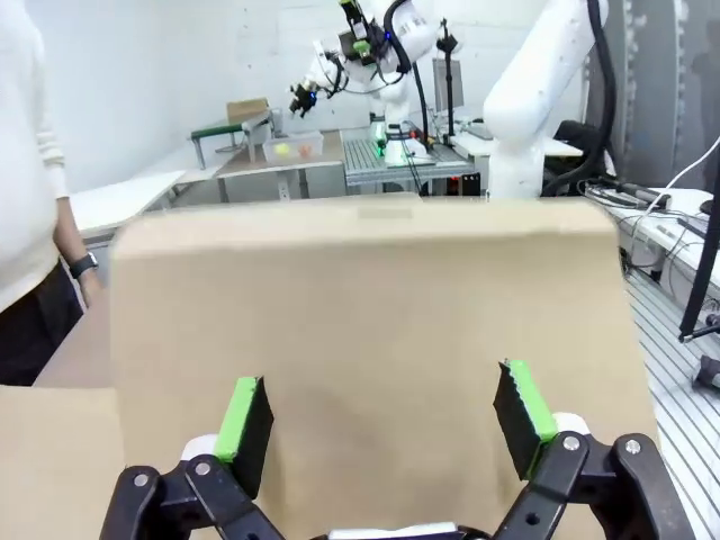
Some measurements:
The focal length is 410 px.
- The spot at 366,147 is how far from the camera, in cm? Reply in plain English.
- The spot at 366,147 appears at a camera distance of 213.8 cm.
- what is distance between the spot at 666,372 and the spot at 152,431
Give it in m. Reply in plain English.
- A straight line from the spot at 666,372 to the spot at 152,431 would be 0.692 m long.
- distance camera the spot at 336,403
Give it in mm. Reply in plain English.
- Along the camera's viewing axis, the spot at 336,403 is 148 mm out.
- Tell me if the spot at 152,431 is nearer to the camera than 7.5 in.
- yes
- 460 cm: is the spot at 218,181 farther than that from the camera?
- no
